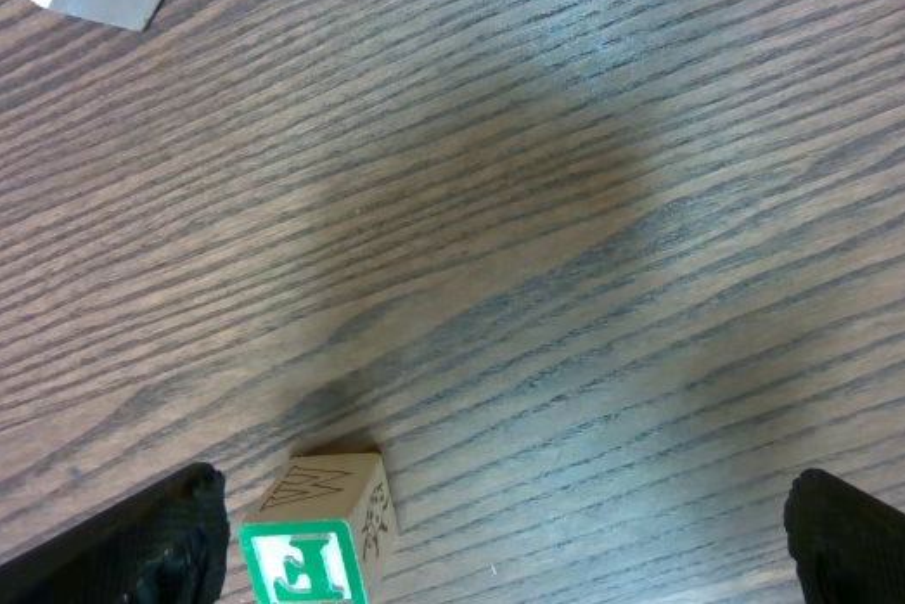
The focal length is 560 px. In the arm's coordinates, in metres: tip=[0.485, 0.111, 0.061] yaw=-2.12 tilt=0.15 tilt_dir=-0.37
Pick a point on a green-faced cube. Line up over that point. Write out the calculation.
Green-faced cube: pixel (319, 532)
Going straight down, the gripper lands at: (526, 351)
Gap right in the picture: about -0.051 m
Gap up in the picture: about -0.039 m
Picture right, in the arm's axes = (cos(yaw), sin(yaw)) = (cos(-2.12), sin(-2.12)) = (-0.522, -0.853)
Picture up, in the arm's axes = (-sin(yaw), cos(yaw)) = (0.853, -0.522)
Move = gap right * picture right + gap up * picture up = -0.051 * (-0.522, -0.853) + (-0.039) * (0.853, -0.522) = (-0.007, 0.064) m
Goal = tip + move = (0.485, 0.111) + (-0.007, 0.064) = (0.478, 0.175) m
Distance to move = sqrt((-0.007)^2 + 0.064^2) = 0.064 m
Lined up already (within 0.02 m)? 0.064 >= 0.02, so no
